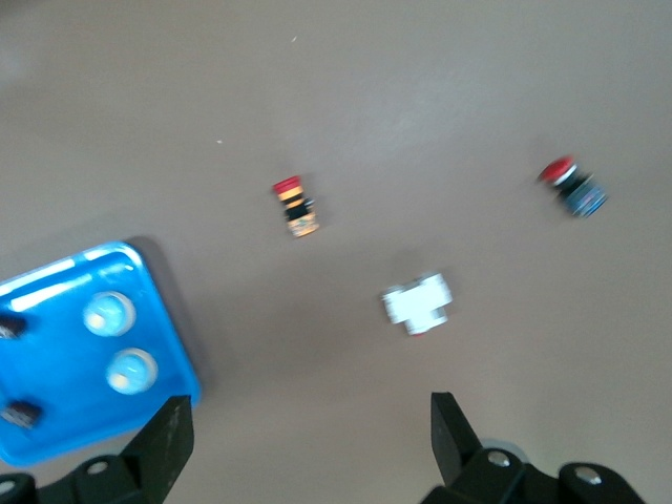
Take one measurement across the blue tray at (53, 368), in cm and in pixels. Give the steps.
Real size ≈ 26.8 cm
Opposite edges: (42, 268), (106, 437)
Size in the image = √((106 - 42)² + (437 - 268)²) = 181 px
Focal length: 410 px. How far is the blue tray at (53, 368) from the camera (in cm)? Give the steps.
Depth = focal length × real size / size in the image = 410 × 26.8 / 181 = 60.7 cm
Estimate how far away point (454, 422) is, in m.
0.124
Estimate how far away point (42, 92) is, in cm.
54.9
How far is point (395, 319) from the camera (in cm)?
54.5
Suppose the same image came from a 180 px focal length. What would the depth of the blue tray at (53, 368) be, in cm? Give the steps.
Depth = focal length × real size / size in the image = 180 × 26.8 / 181 = 26.7 cm
